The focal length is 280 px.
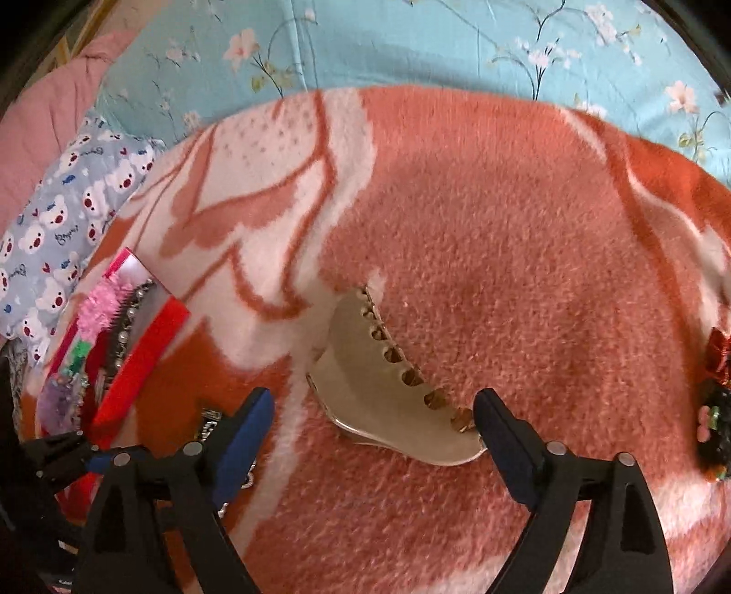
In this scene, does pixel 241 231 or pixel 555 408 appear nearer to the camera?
pixel 555 408

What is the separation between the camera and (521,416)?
0.114 meters

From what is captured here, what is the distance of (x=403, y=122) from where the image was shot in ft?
0.727

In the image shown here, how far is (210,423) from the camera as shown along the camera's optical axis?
159 mm

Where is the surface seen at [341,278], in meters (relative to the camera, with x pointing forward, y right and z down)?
(0.199, -0.021, -0.025)

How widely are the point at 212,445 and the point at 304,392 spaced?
3.70 inches

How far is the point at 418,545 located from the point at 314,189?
279 mm

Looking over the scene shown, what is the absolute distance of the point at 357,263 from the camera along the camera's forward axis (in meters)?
0.200

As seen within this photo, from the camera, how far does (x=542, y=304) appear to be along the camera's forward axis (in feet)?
0.444

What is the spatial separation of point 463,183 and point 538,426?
17.9 centimetres

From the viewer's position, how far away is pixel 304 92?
0.834ft

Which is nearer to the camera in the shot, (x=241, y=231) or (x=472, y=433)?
(x=472, y=433)

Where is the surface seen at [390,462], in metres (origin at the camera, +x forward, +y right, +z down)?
(0.123, 0.009, 0.071)

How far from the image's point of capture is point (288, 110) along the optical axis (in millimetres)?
256

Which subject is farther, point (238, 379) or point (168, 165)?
point (168, 165)

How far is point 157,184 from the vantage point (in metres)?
0.348

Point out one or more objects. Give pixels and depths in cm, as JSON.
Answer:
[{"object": "fuzzy orange-and-white blanket", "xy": [503, 238], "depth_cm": 16.4}]

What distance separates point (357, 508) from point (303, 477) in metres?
0.035
